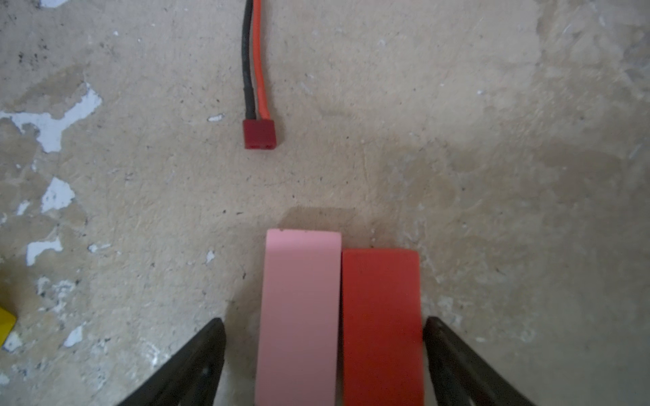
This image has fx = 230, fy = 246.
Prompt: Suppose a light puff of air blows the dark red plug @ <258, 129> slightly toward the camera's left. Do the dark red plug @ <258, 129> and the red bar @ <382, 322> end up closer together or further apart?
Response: further apart

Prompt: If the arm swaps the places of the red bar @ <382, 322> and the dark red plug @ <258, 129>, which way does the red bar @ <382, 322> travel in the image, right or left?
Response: left

